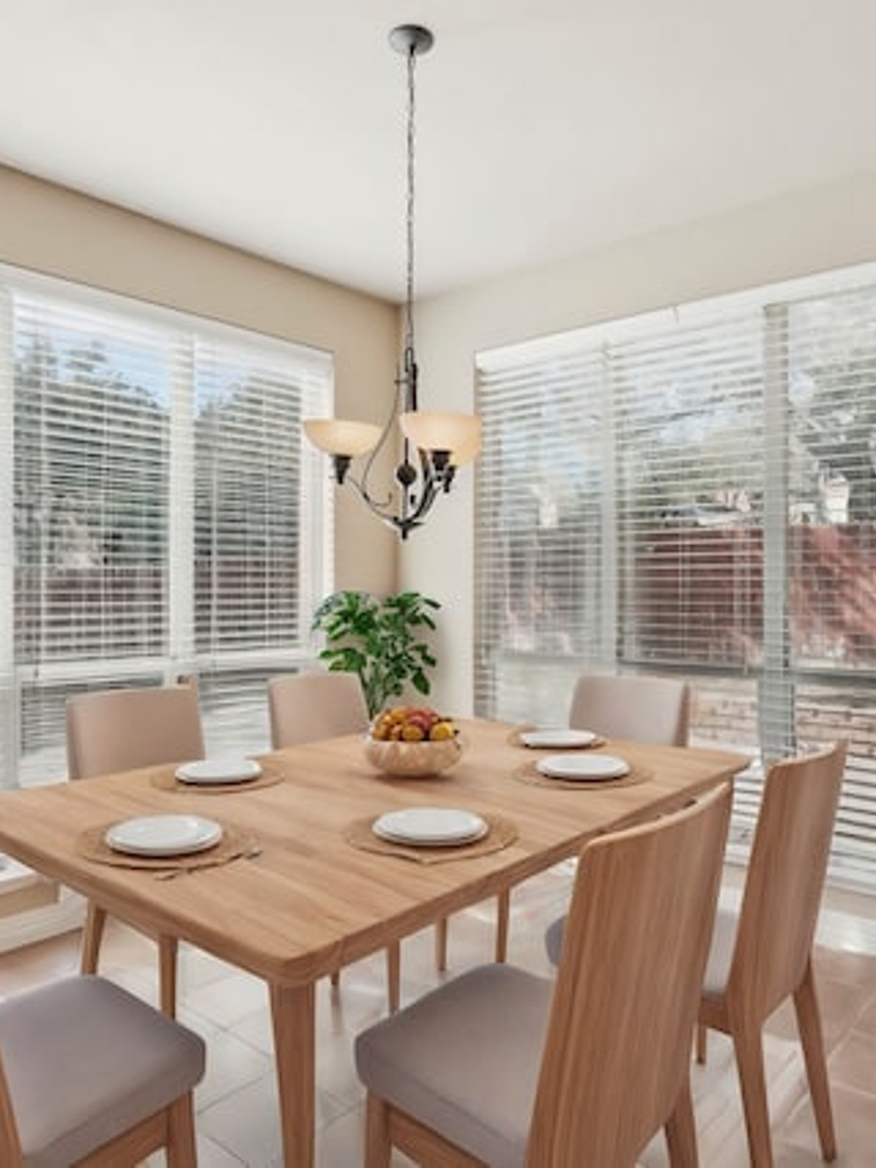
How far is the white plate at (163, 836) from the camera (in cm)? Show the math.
Endpoints: (104, 836), (223, 836)
True span ~ 23.8 cm
Span in the image = 223 - 104 = 119 px
Focal length ~ 820 px
Depth = focal length * true span / span in the image = 820 * 23.8 / 119 = 164.0 cm
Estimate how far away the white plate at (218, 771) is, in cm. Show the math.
Endpoints: (174, 777), (263, 768)
True span ~ 23.7 cm
Span in the image = sqrt((263 - 174)**2 + (777 - 768)**2) = 89 px
Depth = focal length * true span / span in the image = 820 * 23.7 / 89 = 218.4 cm
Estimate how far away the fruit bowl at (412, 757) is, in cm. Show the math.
Endpoints: (364, 754), (461, 754)
True span ~ 25.4 cm
Span in the image = 461 - 364 = 97 px
Depth = focal length * true span / span in the image = 820 * 25.4 / 97 = 214.7 cm
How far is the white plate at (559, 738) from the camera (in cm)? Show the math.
Endpoints: (518, 739), (600, 739)
True span ~ 25.8 cm
Span in the image = 600 - 518 = 82 px
Depth = focal length * true span / span in the image = 820 * 25.8 / 82 = 258.0 cm
